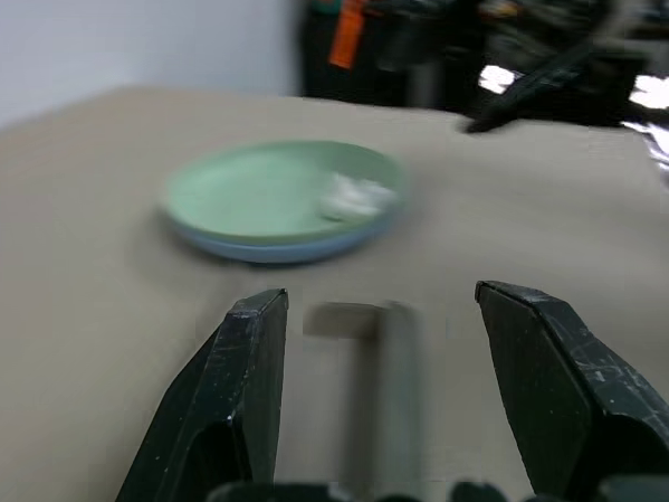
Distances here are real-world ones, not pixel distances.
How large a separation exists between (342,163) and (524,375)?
0.336m

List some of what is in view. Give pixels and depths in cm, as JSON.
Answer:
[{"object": "light blue plate", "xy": [273, 249], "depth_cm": 27.8}]

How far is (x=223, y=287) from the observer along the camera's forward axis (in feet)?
0.951

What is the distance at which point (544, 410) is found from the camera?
7.1cm

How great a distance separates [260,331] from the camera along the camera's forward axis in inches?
2.97

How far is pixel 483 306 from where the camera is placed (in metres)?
0.103

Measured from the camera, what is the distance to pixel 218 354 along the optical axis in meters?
0.070

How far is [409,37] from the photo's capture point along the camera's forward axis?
0.850 ft

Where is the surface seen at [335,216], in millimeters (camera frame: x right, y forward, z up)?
(1, 339, 27)

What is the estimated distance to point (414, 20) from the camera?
26.0cm

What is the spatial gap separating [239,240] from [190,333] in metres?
0.063

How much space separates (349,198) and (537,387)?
27.7 cm

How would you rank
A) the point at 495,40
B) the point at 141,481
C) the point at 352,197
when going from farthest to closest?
1. the point at 352,197
2. the point at 495,40
3. the point at 141,481

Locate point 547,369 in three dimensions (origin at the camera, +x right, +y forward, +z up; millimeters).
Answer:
(34, 70, -19)

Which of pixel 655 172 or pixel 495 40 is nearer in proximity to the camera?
pixel 495 40

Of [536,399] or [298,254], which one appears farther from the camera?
[298,254]

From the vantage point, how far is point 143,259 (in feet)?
1.048
